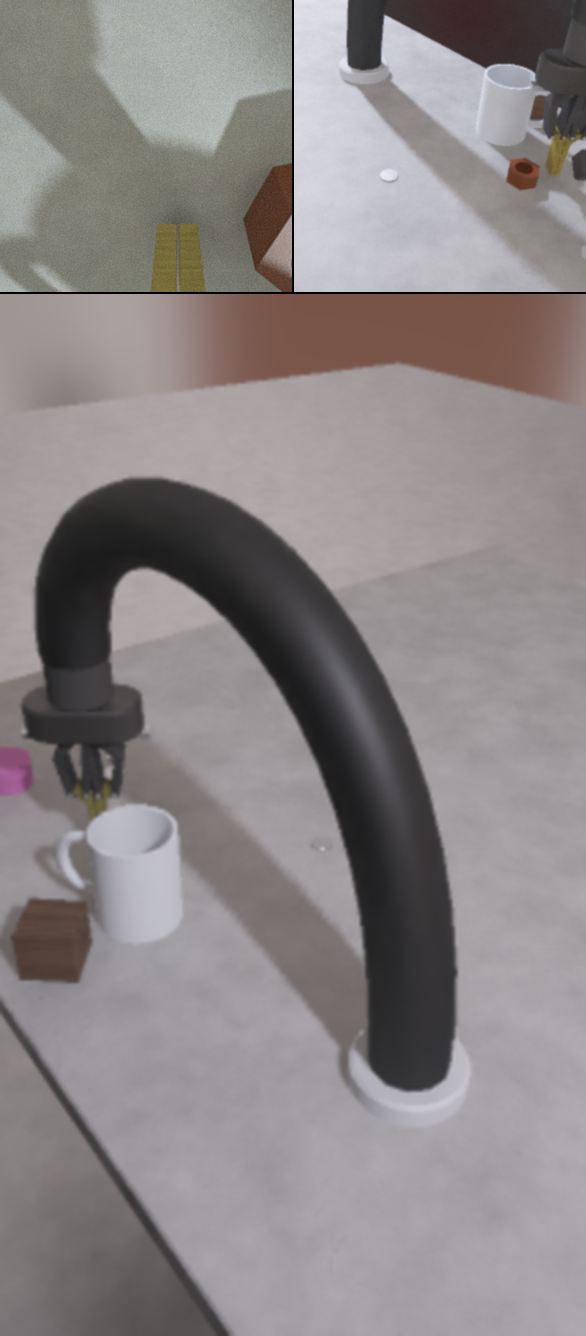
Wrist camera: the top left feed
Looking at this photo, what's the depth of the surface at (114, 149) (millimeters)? Roughly 106 mm.
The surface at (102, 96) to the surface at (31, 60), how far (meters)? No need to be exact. roughly 0.02 m
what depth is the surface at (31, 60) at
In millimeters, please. About 93 mm.
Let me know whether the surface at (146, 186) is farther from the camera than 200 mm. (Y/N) N
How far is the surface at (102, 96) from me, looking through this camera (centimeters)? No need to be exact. The depth is 10 cm.
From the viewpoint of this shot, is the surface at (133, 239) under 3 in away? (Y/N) N
